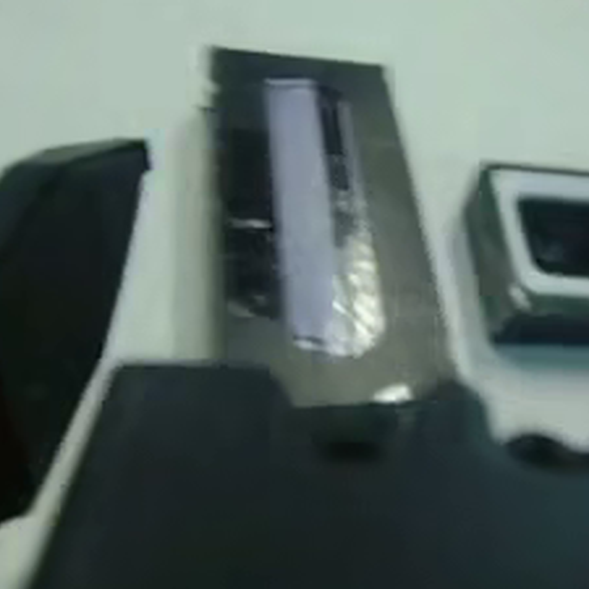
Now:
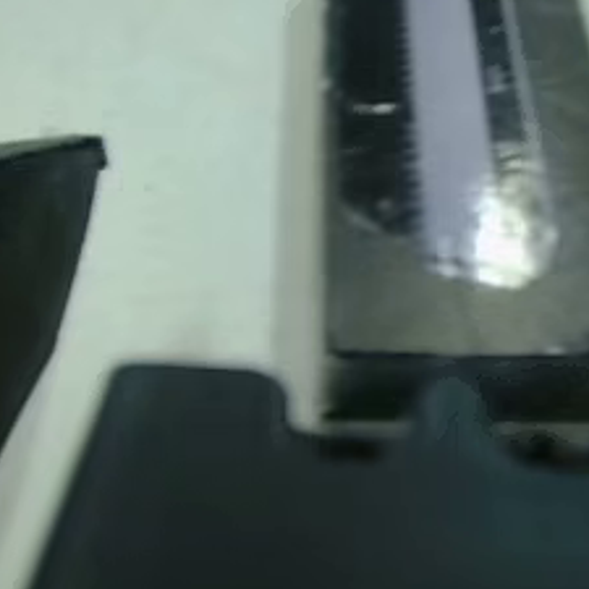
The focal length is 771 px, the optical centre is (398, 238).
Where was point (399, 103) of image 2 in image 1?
[266, 218]
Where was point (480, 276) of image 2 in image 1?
[331, 349]
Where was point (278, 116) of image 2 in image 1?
[168, 222]
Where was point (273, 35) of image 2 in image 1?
[161, 155]
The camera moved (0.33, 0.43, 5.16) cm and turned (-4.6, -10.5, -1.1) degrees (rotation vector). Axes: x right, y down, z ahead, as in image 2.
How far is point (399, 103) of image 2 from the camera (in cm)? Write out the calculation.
Match in image 1: (266, 218)
Lens distortion: small
Corrected for the turn = (266, 218) rotated by (4.6, 10.5, 1.1) degrees = (409, 155)
Parallax in y = 155 - 103 = 52 px
Pixels from centre = 155 - 238 = -83 px
Depth = (focal length × move down - pixels from centre × move ahead) / parallax = (771 × 0.43 - (-83) × 5.16) / 52 = (331.53 - (-428.28)) / 52 = 759.81 / 52 = 14.6 cm
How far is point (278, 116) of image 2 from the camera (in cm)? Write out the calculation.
Match in image 1: (168, 222)
Lens distortion: small
Corrected for the turn = (168, 222) rotated by (4.6, 10.5, 1.1) degrees = (316, 158)
Parallax in y = 158 - 116 = 42 px
Pixels from centre = 158 - 238 = -80 px
Depth = (focal length × move down - pixels from centre × move ahead) / parallax = (771 × 0.43 - (-80) × 5.16) / 42 = (331.53 - (-412.8)) / 42 = 744.33 / 42 = 17.7 cm
